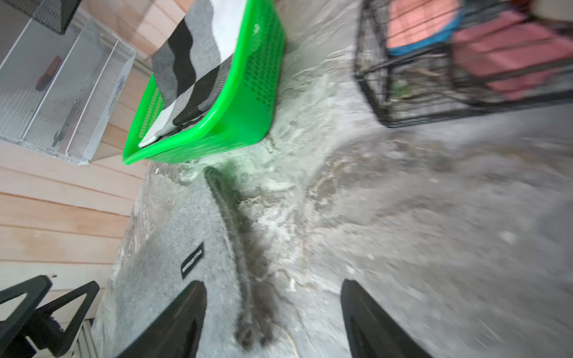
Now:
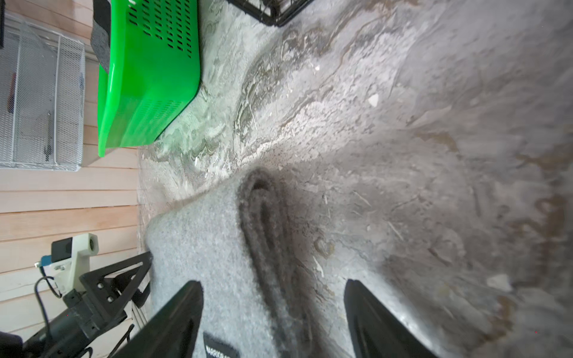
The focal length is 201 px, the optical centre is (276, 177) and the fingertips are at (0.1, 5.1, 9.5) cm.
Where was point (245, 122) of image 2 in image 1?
[324, 193]
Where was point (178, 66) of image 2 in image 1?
[257, 117]
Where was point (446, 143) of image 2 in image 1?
out of view
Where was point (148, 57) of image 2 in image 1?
[239, 104]
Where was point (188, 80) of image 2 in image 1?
[259, 129]
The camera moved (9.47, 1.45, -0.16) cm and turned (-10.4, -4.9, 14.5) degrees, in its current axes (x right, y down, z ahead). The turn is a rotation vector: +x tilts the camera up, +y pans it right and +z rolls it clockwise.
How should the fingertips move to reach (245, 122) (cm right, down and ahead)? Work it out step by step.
Same point in image 1: (324, 193)
Lens distortion: small
Without the rotation = (324, 193) rotated by (10.4, 4.9, -14.5) degrees = (341, 142)
Parallax in x = 341 - 245 = 96 px
Pixels from centre = 341 - 276 = 65 px
Depth = (focal length * move right - pixels from centre * move ahead) / parallax = (201 * 9.47 - 65 * (-0.16)) / 96 = (1903.47 - (-10.4)) / 96 = 1913.87 / 96 = 19.9 cm
Right of the camera: about -3.1 cm
Down from the camera: about -5.0 cm
Offset = (right, down, depth) - fingertips = (-3.1, -5.0, 19.9) - (0.1, 5.1, 9.5) = (-3.2, -10.1, 10.4) cm
Between the fingers? no
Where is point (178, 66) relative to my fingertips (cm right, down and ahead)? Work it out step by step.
Same point in image 1: (257, 117)
Lens distortion: small
Without the rotation = (257, 117) rotated by (10.4, 4.9, -14.5) degrees = (253, 81)
Parallax in x = 253 - 178 = 75 px
Pixels from centre = 253 - 276 = -23 px
Depth = (focal length * move right - pixels from centre * move ahead) / parallax = (201 * 9.47 - (-23) * (-0.16)) / 75 = (1903.47 - 3.68) / 75 = 1899.79 / 75 = 25.3 cm
Right of the camera: about -12.3 cm
Down from the camera: about -13.0 cm
Offset = (right, down, depth) - fingertips = (-12.3, -13.0, 25.3) - (0.1, 5.1, 9.5) = (-12.4, -18.1, 15.8) cm
Between the fingers? no
